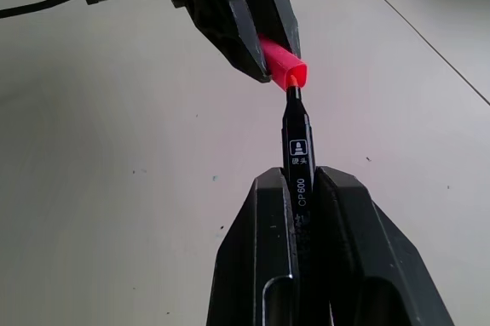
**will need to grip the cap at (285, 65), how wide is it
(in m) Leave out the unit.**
0.011

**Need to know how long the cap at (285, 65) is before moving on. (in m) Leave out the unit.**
0.018

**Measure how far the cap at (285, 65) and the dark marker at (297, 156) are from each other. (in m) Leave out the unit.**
0.034

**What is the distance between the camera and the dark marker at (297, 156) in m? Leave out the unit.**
0.096

